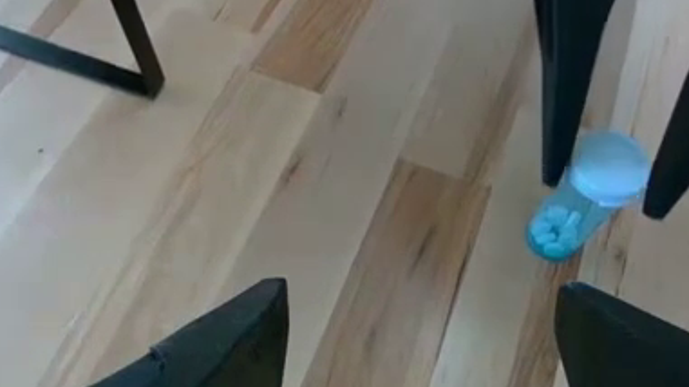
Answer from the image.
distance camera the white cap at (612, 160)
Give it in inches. 7.6 in
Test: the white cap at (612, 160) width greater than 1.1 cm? yes
